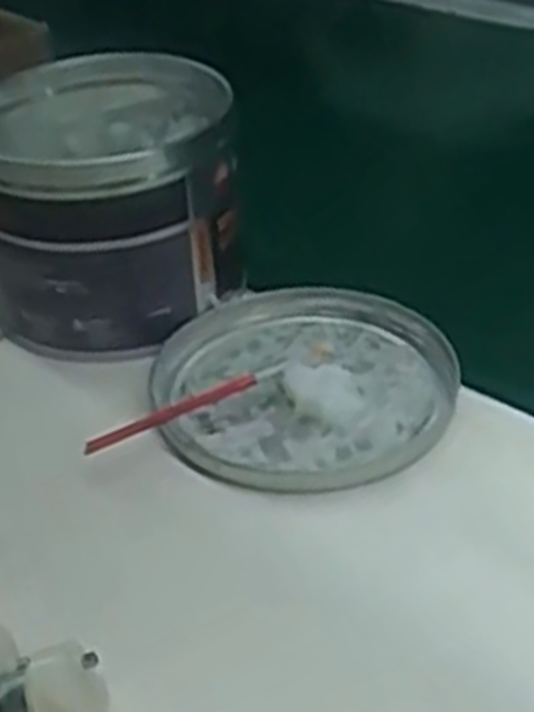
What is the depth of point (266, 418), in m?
0.484
